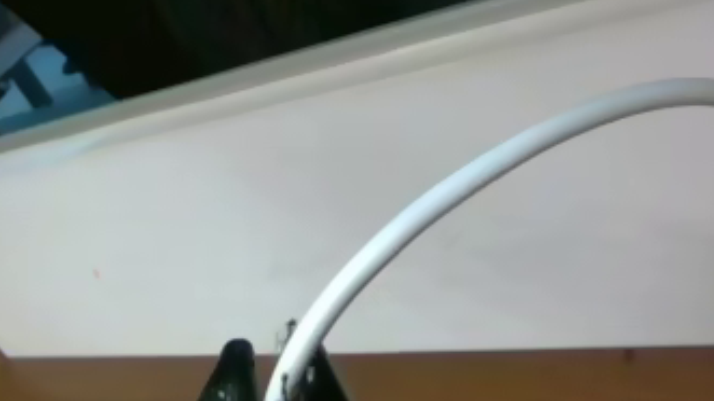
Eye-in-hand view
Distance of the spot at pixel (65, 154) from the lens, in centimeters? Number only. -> 78.0
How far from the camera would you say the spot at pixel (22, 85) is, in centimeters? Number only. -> 84.2
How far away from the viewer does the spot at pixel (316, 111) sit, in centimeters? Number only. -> 65.0
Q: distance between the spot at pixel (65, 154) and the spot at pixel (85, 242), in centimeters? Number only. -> 14.5
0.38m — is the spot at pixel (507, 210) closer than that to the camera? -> no
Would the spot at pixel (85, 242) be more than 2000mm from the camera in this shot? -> no
